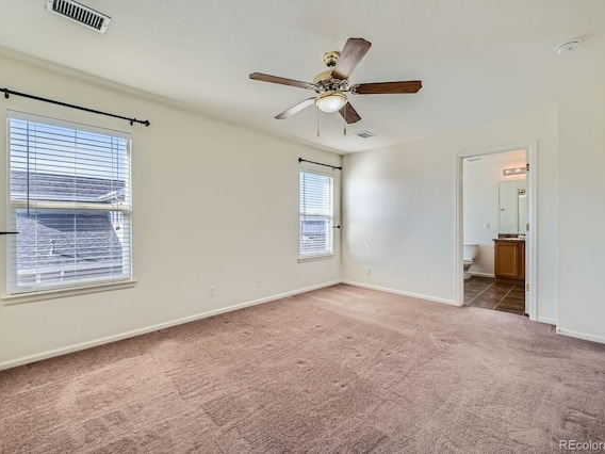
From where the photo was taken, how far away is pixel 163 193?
125 inches

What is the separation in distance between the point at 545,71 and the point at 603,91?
90 cm

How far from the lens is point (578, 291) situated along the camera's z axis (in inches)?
124

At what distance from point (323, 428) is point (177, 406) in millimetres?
960

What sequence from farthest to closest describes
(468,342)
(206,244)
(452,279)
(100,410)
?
(452,279)
(206,244)
(468,342)
(100,410)

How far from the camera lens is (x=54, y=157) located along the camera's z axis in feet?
8.05

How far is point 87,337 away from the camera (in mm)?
2651

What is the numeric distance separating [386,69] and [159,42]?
1.83m

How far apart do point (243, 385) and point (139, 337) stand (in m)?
1.51

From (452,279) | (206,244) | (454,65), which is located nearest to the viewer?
(454,65)

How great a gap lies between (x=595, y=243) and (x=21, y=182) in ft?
17.6

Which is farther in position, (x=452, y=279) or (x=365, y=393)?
(x=452, y=279)

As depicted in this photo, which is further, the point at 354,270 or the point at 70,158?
the point at 354,270

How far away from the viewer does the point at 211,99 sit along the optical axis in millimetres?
3076

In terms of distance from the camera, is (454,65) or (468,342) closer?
(454,65)

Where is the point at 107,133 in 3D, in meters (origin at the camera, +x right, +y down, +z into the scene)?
(-1.94, -0.92, 2.75)

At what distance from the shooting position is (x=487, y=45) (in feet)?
7.29

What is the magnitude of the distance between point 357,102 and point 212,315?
307 cm

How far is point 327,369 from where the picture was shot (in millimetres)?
2382

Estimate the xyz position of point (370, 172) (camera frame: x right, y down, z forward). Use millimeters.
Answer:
(1203, -988, 5260)

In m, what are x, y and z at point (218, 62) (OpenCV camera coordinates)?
(-0.70, -1.37, 2.36)

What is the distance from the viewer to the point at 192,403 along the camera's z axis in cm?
189

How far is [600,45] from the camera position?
2.27m
